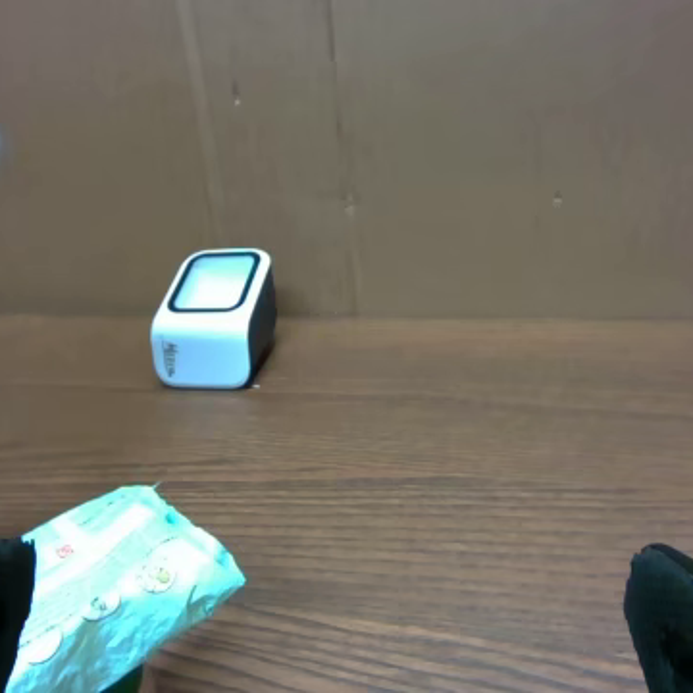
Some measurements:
What two moves in the plane perpendicular to the gripper's axis would put the TCP in line with the pale green packet? [cm]
Answer:
6.7 cm left, 8.9 cm down
Am I to the right of the small white barcode scanner, meaning I should slide left?
Answer:
yes
If the hand keeps moving straight where it points, how far until the fingertips are level with the pale green packet? [cm]
Answer:
8.9 cm
How far past the fingertips, in the pointing direction, is the small white barcode scanner? [cm]
Answer:
40.6 cm
